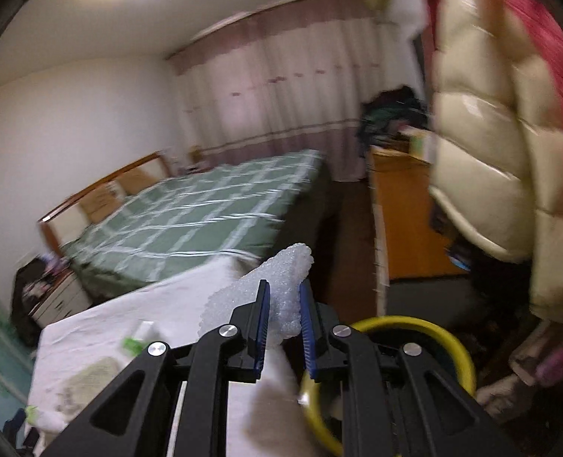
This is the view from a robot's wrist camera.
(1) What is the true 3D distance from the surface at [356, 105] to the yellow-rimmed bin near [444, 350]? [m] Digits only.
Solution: 2.71
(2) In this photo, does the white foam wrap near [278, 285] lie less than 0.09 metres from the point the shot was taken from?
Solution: nope
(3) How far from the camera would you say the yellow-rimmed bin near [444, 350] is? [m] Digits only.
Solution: 0.24
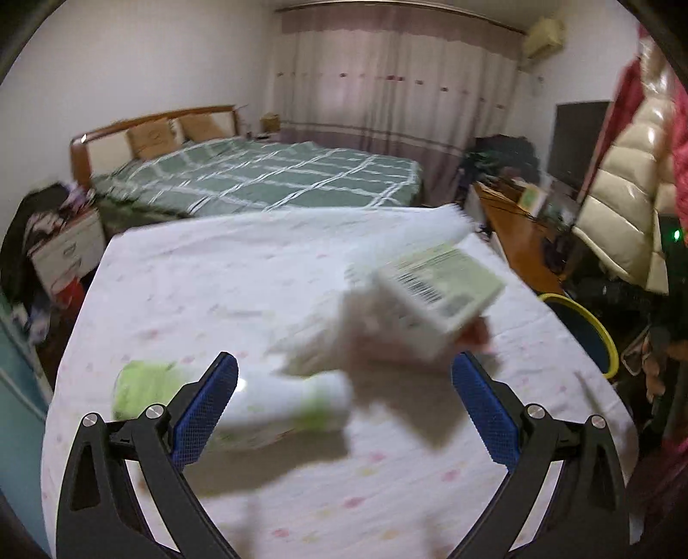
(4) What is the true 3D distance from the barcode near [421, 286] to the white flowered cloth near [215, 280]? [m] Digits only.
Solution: 0.22
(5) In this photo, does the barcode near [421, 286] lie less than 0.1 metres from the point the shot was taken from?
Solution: nope
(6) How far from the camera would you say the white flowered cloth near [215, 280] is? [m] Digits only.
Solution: 0.28
